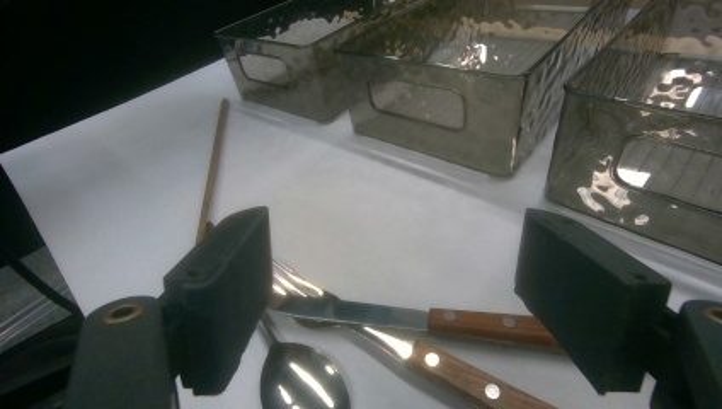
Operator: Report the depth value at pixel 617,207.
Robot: 0.203 meters
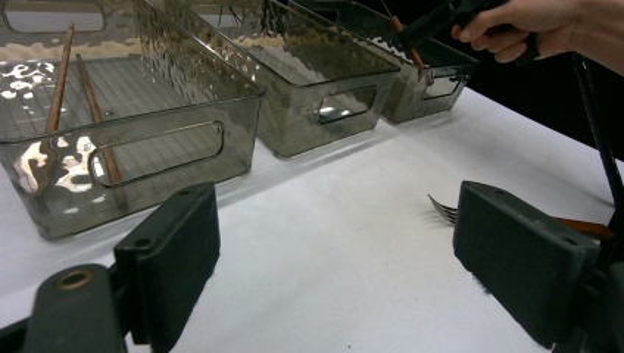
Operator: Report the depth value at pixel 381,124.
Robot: 0.402 meters
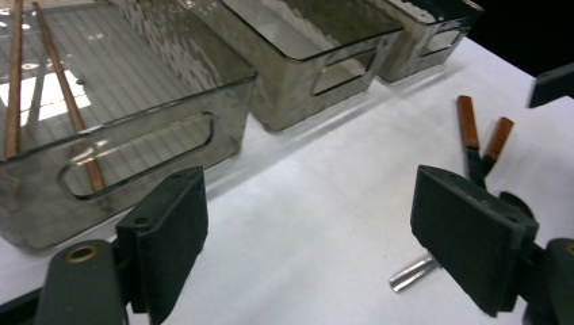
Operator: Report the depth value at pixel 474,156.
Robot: 0.292 meters
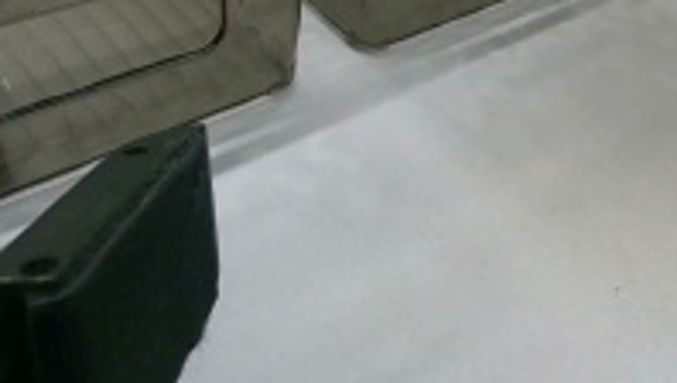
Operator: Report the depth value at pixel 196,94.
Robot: 0.249 meters
